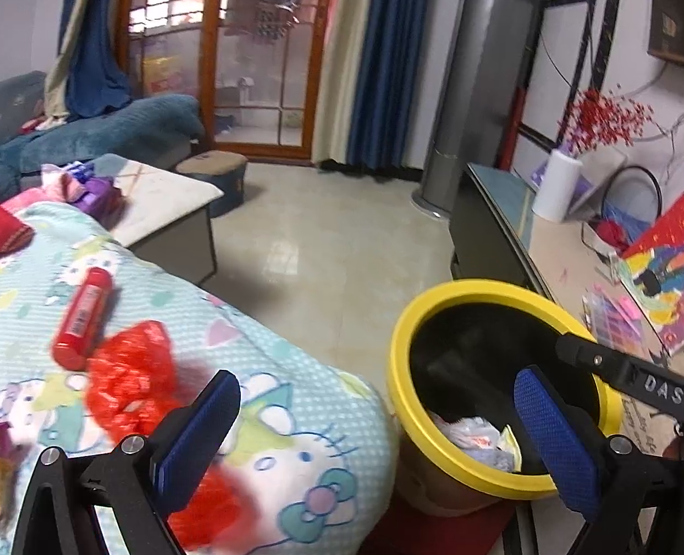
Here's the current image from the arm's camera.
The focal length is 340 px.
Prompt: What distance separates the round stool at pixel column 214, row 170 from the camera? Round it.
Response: 138cm.

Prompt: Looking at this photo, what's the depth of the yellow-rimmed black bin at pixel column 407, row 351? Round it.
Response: 31cm.

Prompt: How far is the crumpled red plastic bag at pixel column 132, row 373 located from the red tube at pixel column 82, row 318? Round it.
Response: 10cm.

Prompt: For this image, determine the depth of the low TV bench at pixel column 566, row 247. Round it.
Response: 70cm.

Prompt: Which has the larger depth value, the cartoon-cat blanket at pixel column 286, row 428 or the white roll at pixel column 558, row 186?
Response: The white roll.

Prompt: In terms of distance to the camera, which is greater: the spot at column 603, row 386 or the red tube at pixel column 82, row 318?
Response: The spot at column 603, row 386.

